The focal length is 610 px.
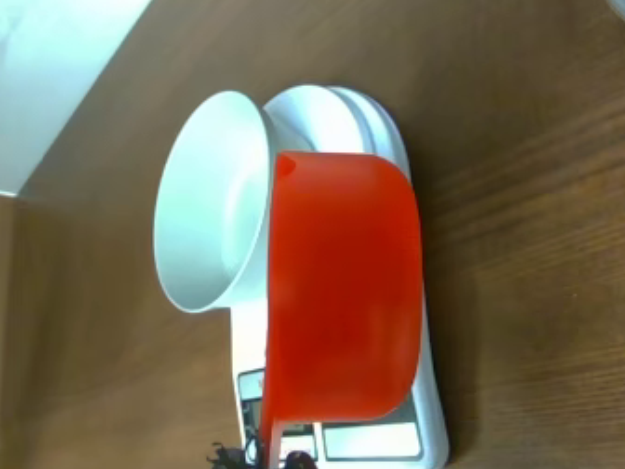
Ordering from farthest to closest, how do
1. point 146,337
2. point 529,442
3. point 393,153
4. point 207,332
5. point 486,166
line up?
point 146,337 → point 207,332 → point 393,153 → point 486,166 → point 529,442

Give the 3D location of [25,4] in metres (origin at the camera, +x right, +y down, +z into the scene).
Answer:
(-0.325, -0.260, 0.671)

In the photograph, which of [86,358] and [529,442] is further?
[86,358]

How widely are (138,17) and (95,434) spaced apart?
1.552 ft

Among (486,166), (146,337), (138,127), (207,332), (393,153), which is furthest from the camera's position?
(138,127)

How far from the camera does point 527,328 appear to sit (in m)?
0.262

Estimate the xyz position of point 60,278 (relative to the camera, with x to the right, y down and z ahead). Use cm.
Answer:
(-33.7, 5.8, 78.4)

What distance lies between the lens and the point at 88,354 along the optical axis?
0.659 m

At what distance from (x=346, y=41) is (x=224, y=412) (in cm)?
26.8

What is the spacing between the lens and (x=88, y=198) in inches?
29.30

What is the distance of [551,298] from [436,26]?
16.3cm

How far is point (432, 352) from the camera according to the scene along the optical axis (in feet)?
0.974

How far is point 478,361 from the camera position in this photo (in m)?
0.276

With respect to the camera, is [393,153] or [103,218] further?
[103,218]

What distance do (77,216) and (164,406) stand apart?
0.363 meters

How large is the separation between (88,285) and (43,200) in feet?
0.953

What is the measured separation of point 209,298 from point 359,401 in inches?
9.49

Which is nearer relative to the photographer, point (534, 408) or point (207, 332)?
point (534, 408)

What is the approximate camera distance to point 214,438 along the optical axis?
43.3 cm

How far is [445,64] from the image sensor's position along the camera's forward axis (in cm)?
32.5

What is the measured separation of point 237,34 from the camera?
510 millimetres

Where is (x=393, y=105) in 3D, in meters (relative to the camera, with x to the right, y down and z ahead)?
(0.045, -0.073, 0.349)

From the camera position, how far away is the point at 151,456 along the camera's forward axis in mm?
503
